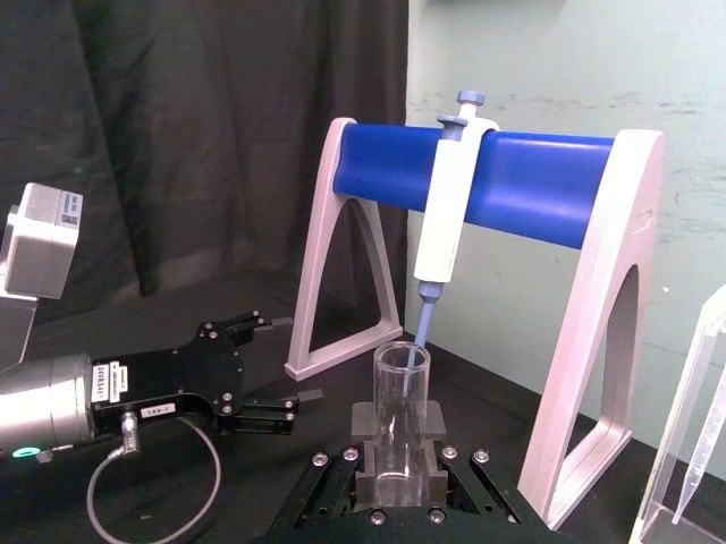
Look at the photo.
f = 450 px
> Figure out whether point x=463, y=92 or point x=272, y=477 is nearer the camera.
point x=463, y=92
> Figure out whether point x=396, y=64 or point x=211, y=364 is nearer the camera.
point x=211, y=364
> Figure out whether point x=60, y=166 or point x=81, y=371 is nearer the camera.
point x=81, y=371
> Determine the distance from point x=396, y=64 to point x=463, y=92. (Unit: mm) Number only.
519
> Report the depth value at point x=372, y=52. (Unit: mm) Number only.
756
